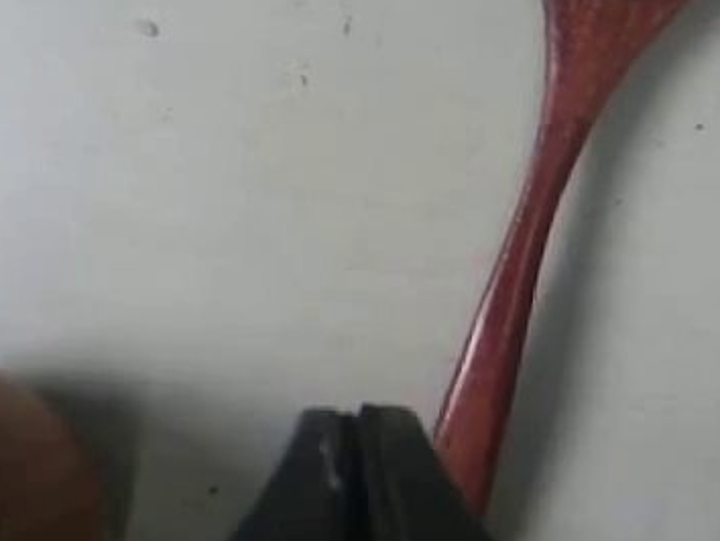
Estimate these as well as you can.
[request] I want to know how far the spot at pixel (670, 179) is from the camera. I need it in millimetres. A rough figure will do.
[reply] The image puts the spot at pixel (670, 179) at a depth of 192 mm.
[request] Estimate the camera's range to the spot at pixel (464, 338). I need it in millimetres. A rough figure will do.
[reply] The spot at pixel (464, 338) is at a depth of 198 mm.
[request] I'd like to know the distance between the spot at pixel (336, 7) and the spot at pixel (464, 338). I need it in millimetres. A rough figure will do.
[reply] Measured in 3D, the distance from the spot at pixel (336, 7) to the spot at pixel (464, 338) is 72 mm.
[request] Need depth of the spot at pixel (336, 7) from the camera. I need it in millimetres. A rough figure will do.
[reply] The camera is separated from the spot at pixel (336, 7) by 203 mm.
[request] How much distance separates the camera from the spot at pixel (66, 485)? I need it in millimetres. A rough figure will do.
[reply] Along the camera's viewing axis, the spot at pixel (66, 485) is 185 mm out.
